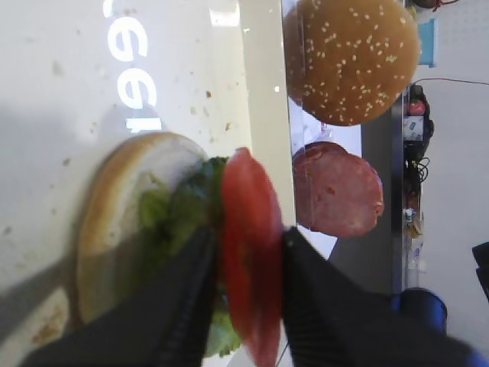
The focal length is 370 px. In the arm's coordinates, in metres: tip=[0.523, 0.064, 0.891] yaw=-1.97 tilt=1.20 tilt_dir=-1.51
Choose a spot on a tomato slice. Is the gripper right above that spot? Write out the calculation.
Tomato slice: pixel (254, 227)
Going straight down, the gripper lands at: (121, 243)
Offset right in the image ~ -0.015 m, ignoring height (the point only appears right of the landing spot because of the viewpoint)
Offset up in the image ~ 0.009 m
Image right, in the arm's axes = (cos(yaw), sin(yaw)) = (cos(-1.97), sin(-1.97)) = (-0.389, -0.921)
Image up, in the arm's axes = (-sin(yaw), cos(yaw)) = (0.921, -0.389)
Move = offset right * image right + offset up * image up = -0.015 * (-0.389, -0.921) + 0.009 * (0.921, -0.389) = (0.014, 0.010) m
Goal = tip + move = (0.523, 0.064) + (0.014, 0.010) = (0.537, 0.074) m
Distance to move = sqrt(0.014**2 + 0.010**2) = 0.017 m
Lined up (within 0.02 m)? 0.017 < 0.02, so yes
